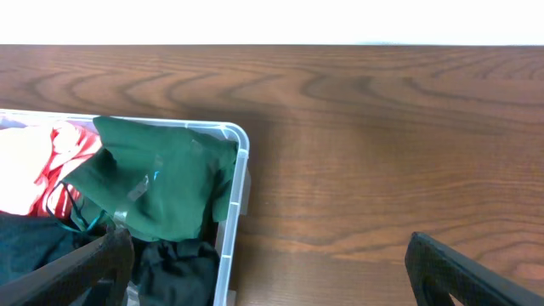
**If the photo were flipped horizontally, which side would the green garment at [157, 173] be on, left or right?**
Right.

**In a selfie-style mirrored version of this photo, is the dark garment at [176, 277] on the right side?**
Yes.

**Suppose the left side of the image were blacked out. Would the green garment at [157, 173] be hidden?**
Yes.

